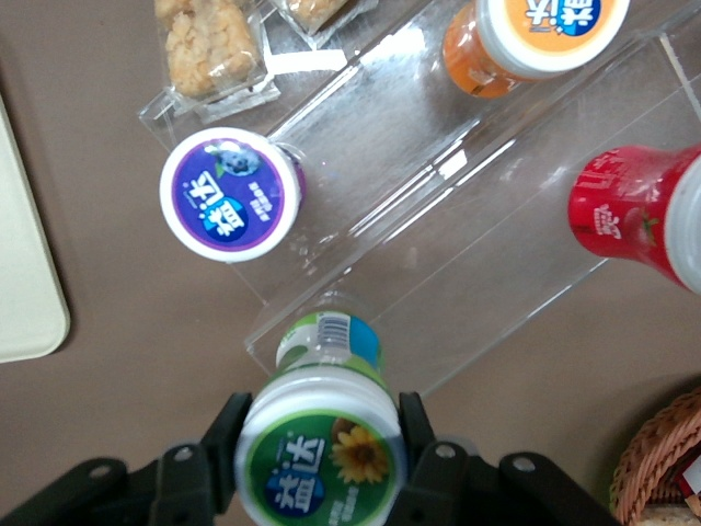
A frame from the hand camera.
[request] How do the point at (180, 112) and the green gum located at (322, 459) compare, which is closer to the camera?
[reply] the green gum located at (322, 459)
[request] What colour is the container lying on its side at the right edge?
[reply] Red with a white lid
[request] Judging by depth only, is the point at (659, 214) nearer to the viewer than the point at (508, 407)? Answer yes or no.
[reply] yes
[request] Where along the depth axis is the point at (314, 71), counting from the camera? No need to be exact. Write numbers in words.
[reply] thirty-one centimetres
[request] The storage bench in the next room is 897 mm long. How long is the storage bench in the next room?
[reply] The storage bench in the next room is 897 mm long.
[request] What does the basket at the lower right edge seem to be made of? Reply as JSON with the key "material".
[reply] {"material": "wicker"}
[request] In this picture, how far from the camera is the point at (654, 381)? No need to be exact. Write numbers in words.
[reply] thirty-seven centimetres
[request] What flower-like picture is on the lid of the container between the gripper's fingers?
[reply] A yellow flower
